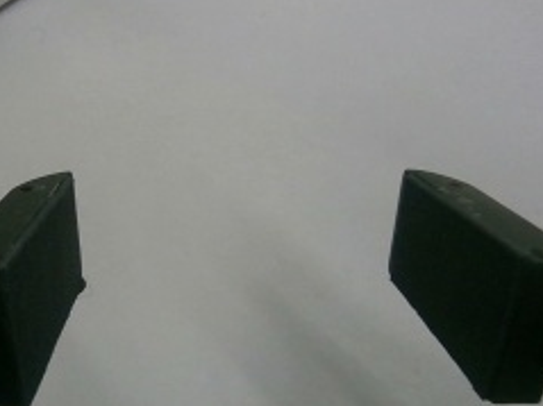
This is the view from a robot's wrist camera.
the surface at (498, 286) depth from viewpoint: 8.0 centimeters.
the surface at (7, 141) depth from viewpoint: 23.8 centimeters.
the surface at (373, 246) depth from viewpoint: 16.9 centimeters.
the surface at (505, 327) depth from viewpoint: 7.8 centimeters.
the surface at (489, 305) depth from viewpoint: 8.2 centimeters.
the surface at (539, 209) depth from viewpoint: 16.8 centimeters.
